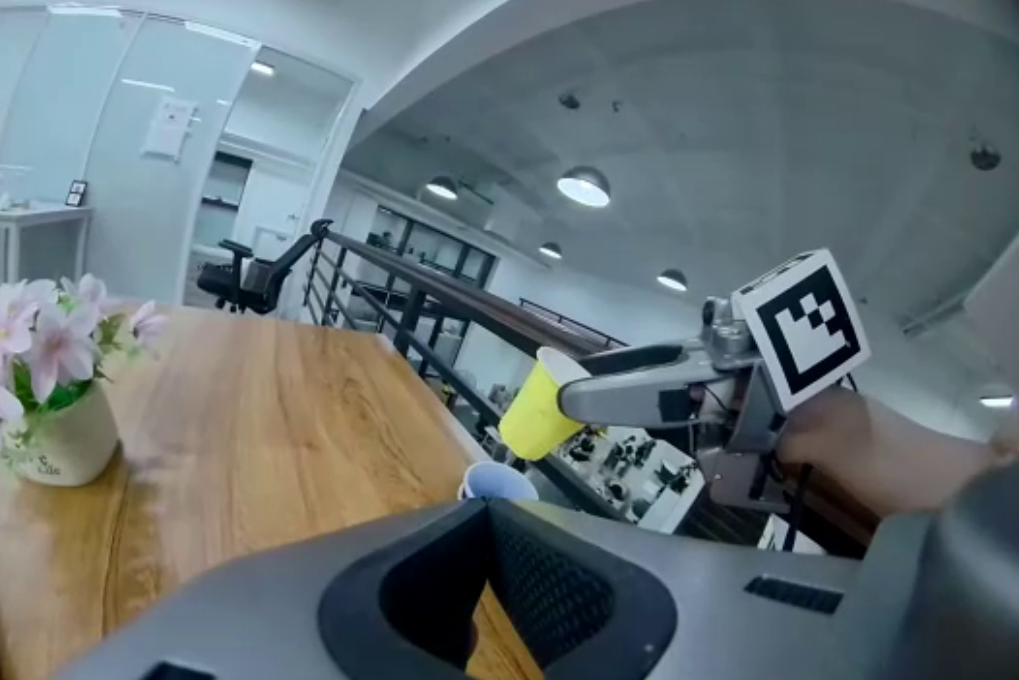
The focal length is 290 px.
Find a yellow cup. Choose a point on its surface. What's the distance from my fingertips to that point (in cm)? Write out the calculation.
Where the fingertips would meet: pixel (500, 494), depth ≈ 11.0 cm
Yellow cup: pixel (535, 409), depth ≈ 21.3 cm
Forward = object depth - fingertip depth = 21.3 - 11.0 = 10.3 cm
Right of the fingertips ≈ 3.3 cm
Down from the fingertips ≈ -1.6 cm
Total distance = sqrt(forward^2 + right^2 + down^2) = sqrt(10.3^2 + 3.3^2 + (-1.6)^2) = 10.9 cm
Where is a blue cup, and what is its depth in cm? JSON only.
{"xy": [494, 483], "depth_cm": 29.4}
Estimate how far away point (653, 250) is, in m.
5.03
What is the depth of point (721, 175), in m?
2.56
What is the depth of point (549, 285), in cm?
639.6
